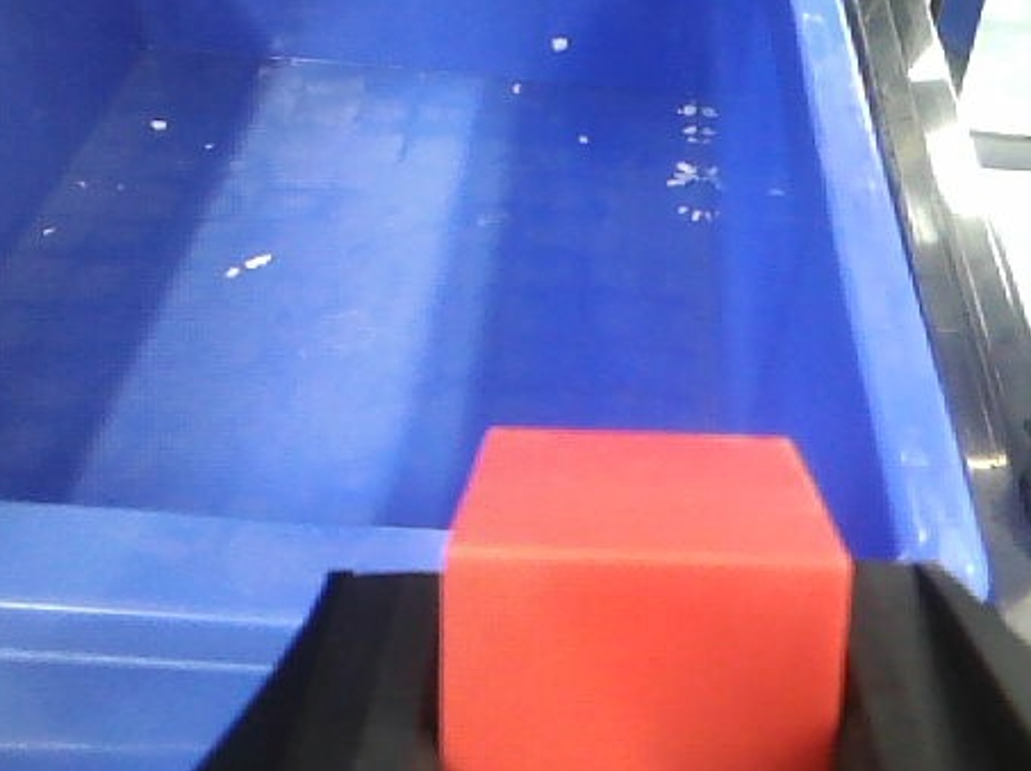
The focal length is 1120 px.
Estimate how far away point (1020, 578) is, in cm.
38.8
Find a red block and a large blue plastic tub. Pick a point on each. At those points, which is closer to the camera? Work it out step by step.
Red block: pixel (647, 583), depth: about 9.2 cm
Large blue plastic tub: pixel (335, 151), depth: about 56.4 cm
Compare the depths: 9.2 < 56.4
Closer: red block
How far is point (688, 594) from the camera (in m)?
0.09
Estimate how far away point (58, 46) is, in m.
0.52
